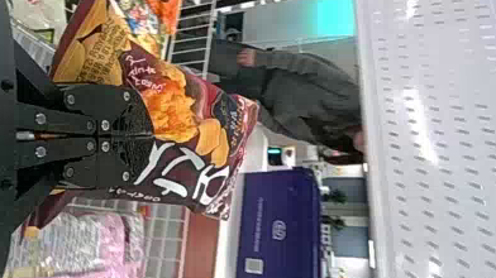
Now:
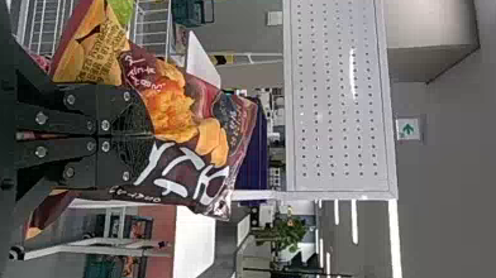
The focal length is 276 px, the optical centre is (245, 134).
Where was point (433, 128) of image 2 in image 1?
out of view
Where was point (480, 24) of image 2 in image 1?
out of view
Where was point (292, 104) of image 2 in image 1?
[389, 239]
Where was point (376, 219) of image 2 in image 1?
out of view
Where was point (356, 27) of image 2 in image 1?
[491, 110]
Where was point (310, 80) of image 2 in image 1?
[417, 198]
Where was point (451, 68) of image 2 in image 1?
out of view
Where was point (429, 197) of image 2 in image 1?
out of view
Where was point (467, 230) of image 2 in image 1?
out of view
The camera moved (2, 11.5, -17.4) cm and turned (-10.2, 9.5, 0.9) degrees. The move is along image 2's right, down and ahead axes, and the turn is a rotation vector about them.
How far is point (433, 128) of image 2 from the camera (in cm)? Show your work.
Match in image 1: out of view, so can't triangulate
Depth ≈ 270.1 cm
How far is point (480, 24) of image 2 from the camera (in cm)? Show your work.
Match in image 1: out of view, so can't triangulate
Depth ≈ 205.4 cm
